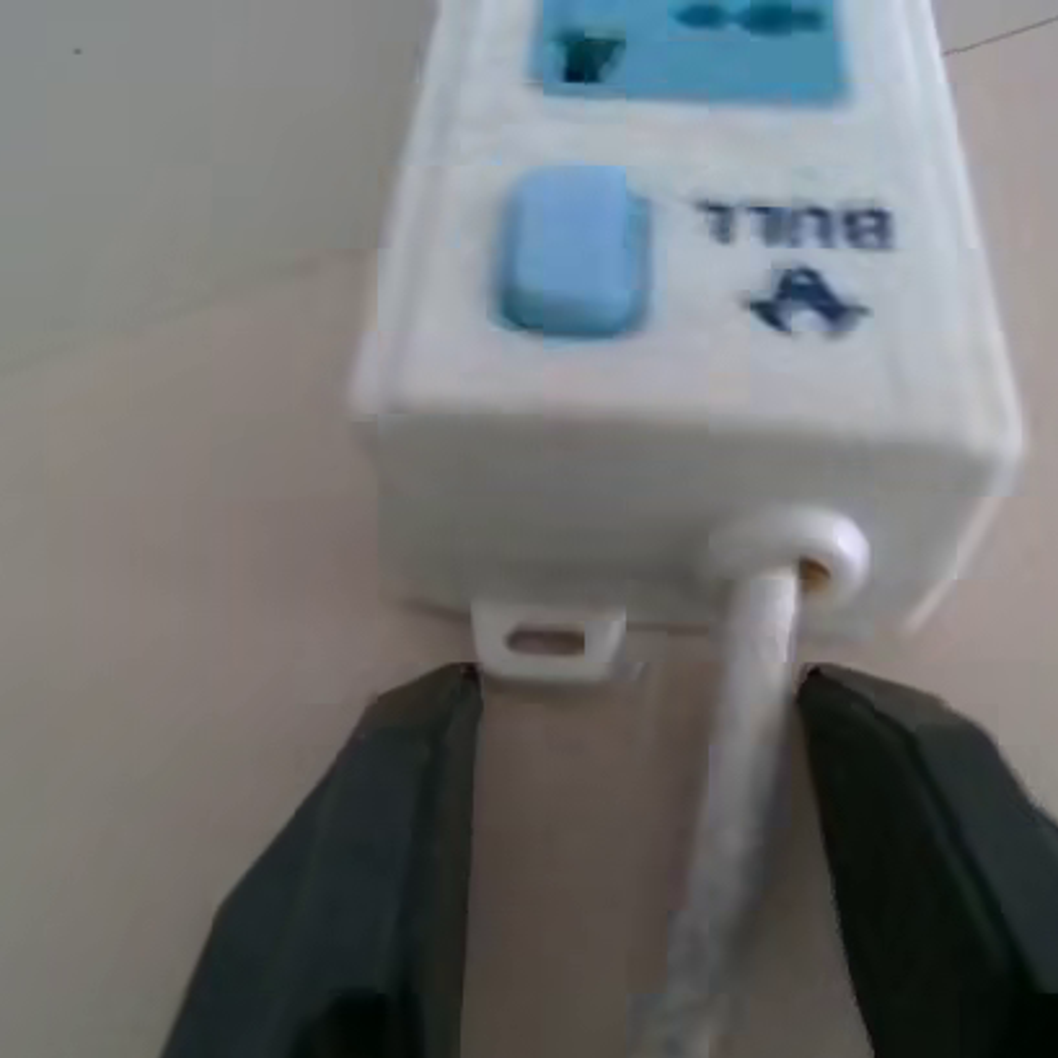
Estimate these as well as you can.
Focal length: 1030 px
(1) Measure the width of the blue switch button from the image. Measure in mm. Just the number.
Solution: 13
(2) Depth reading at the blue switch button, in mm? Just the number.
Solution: 86
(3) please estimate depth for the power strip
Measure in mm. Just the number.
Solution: 85
